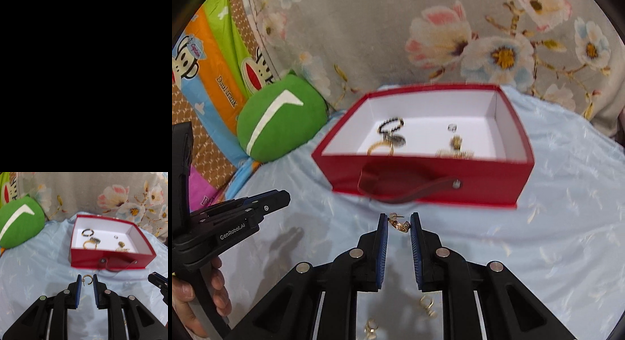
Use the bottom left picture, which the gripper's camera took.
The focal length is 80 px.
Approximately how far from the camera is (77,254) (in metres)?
0.22

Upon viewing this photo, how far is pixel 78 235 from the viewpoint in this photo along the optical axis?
1.267 ft

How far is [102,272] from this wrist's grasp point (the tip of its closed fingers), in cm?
14.1

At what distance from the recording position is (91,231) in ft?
1.35

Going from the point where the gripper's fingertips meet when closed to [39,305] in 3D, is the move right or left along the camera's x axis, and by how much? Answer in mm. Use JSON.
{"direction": "left", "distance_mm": 43}

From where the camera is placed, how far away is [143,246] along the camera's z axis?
0.30m

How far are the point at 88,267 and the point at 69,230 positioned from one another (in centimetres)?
23.6

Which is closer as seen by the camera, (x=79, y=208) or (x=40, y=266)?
(x=40, y=266)

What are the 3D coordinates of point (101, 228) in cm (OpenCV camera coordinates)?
(9.4, -15.2, 40.7)

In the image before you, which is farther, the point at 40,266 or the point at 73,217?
the point at 73,217

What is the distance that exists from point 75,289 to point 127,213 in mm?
546

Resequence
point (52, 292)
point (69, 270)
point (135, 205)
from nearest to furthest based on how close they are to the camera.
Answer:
point (52, 292)
point (69, 270)
point (135, 205)

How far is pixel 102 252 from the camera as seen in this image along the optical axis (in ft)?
0.68

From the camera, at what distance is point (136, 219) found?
445 millimetres

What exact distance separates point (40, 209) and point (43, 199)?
6.6cm

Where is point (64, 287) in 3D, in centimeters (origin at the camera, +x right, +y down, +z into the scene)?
(-5.6, 9.1, 21.3)

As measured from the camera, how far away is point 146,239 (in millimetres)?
281

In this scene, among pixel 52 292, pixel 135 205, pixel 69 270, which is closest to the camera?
pixel 52 292

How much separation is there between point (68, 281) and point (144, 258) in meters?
0.27

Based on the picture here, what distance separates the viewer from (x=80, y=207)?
417 mm

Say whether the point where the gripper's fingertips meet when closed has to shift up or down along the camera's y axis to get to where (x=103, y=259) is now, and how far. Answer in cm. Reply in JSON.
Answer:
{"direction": "up", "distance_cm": 2.4}

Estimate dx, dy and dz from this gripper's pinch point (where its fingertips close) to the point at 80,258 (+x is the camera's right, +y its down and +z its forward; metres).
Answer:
(-0.014, -0.027, 0.099)

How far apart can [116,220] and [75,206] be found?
0.25 m

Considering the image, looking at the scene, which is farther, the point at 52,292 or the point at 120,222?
the point at 120,222

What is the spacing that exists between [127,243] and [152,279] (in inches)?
11.76

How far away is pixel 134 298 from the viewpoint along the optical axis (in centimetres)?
5.6

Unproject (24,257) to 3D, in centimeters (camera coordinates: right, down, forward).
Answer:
(-25.6, 0.7, 27.2)
